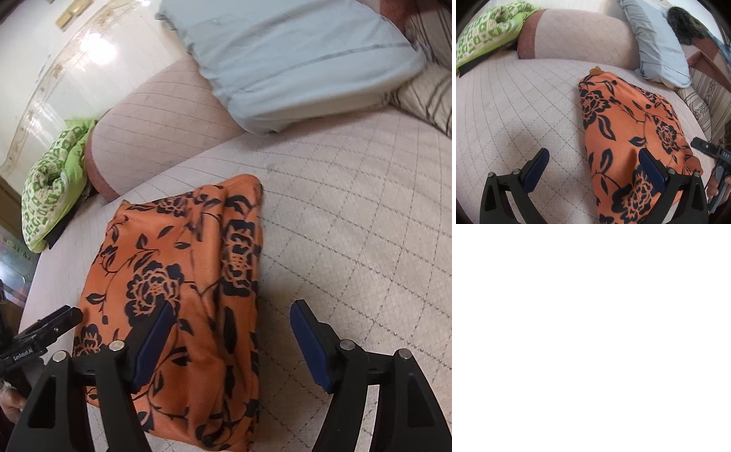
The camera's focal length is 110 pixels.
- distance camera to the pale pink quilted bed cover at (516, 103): 17 cm
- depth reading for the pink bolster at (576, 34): 29 cm
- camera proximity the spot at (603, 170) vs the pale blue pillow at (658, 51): the spot at (603, 170)
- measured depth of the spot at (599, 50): 34 cm
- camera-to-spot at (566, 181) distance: 13 cm
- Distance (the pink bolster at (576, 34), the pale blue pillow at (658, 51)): 29 cm
